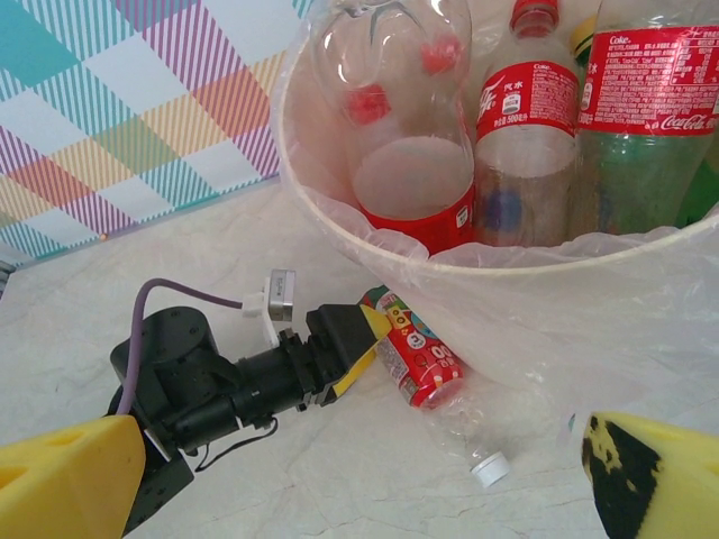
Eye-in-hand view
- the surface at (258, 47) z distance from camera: 0.52 m.
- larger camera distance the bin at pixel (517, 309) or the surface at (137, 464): The bin at pixel (517, 309).
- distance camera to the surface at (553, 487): 0.37 m.
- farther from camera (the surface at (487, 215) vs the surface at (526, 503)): The surface at (526, 503).
